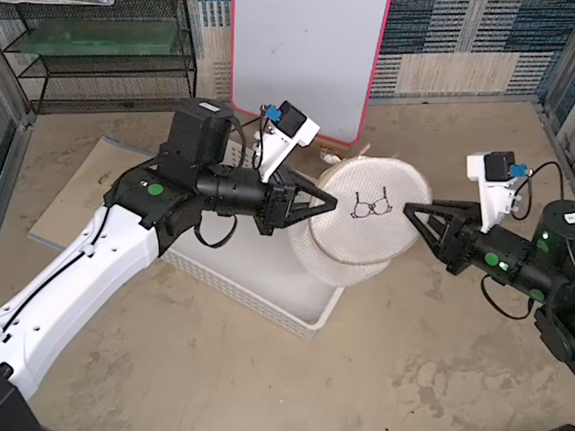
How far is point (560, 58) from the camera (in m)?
1.182
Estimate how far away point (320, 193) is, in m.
0.671
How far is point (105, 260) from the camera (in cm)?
49.9
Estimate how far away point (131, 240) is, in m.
0.515
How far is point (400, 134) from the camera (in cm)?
119.9
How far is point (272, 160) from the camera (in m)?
0.639
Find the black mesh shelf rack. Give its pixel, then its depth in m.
(85, 35), 0.998 m
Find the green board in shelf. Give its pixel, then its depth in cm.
(44, 38), 100.5 cm
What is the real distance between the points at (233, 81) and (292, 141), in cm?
51.2
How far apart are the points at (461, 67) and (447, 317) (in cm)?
55.8
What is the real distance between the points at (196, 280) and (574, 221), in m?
0.607
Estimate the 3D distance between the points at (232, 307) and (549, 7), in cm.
84.3
